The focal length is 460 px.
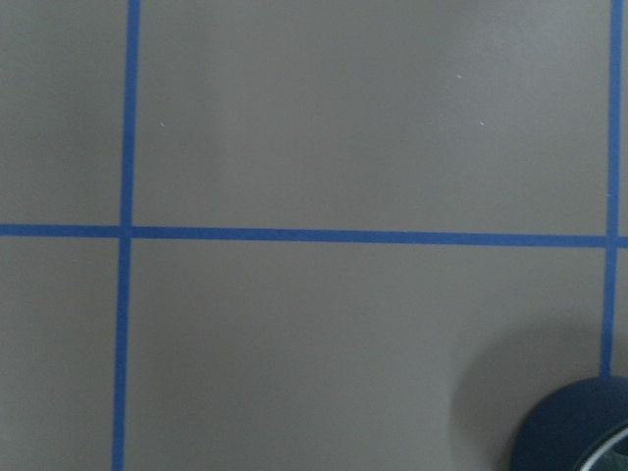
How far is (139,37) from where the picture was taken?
37.5 centimetres

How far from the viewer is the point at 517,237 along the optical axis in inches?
15.03

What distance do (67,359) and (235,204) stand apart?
0.627 ft

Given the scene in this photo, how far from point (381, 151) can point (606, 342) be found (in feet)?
0.82

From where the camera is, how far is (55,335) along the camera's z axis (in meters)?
0.38

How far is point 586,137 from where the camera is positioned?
0.38 meters

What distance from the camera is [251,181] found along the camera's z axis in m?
0.38

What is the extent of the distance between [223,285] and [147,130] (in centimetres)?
14.3

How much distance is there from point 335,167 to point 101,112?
19.8 cm

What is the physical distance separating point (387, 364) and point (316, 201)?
14.9 cm

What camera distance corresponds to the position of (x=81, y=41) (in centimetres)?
37.5

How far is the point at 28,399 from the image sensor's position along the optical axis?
0.38m

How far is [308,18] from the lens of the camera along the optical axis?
1.234 feet

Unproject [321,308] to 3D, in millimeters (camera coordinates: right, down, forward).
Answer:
(6, 60, 381)

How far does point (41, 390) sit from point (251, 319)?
18.5cm

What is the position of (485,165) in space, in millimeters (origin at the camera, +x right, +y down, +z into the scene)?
(143, -60, 380)

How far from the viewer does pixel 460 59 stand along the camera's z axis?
1.240 feet

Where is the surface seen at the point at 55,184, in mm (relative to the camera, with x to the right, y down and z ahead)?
(-214, -44, 377)
